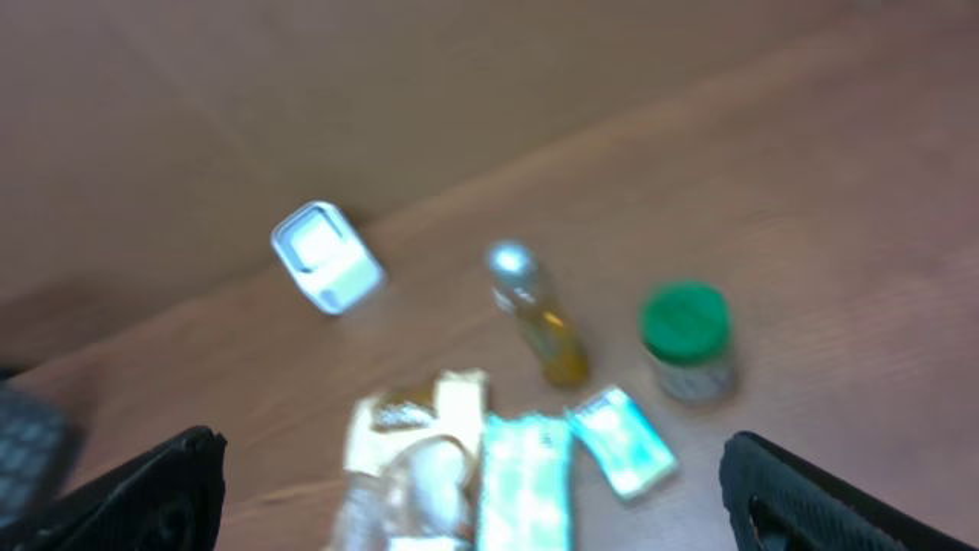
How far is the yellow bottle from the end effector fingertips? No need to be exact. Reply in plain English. Measured from the fingertips, the yellow bottle is 0.28 metres away.
